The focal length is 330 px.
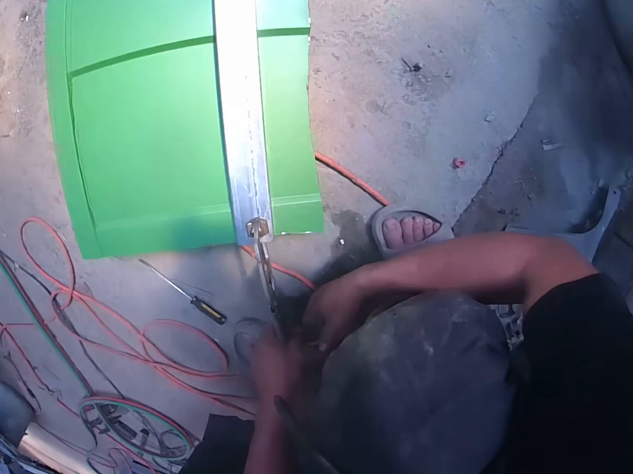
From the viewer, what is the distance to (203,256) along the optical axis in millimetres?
561

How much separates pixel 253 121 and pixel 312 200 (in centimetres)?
13.3

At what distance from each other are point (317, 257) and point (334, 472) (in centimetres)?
43.5

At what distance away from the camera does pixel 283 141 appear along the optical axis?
0.408 meters

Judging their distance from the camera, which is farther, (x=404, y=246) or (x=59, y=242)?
(x=59, y=242)

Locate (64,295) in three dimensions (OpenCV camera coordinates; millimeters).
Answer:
(-628, 139, 631)

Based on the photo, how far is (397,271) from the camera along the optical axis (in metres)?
0.380

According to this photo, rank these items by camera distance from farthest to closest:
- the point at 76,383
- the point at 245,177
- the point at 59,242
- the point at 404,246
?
1. the point at 76,383
2. the point at 59,242
3. the point at 404,246
4. the point at 245,177

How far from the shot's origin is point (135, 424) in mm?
875

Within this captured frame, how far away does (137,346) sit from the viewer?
68.2cm

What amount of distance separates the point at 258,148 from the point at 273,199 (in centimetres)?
7.7

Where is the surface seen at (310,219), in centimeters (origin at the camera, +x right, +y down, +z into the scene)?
(-0.8, -2.4, 44.9)

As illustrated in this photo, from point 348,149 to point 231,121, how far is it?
18.8cm

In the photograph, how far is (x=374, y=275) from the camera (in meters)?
0.395

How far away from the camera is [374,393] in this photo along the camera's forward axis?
6.16 inches

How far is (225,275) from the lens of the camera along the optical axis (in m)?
0.573

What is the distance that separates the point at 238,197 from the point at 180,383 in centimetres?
59.5

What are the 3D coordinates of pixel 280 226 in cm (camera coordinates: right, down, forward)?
(-5.0, -1.5, 45.0)

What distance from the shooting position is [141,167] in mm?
380

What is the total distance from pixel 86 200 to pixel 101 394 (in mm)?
821

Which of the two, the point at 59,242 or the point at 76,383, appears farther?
the point at 76,383

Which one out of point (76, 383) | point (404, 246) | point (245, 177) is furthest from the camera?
point (76, 383)
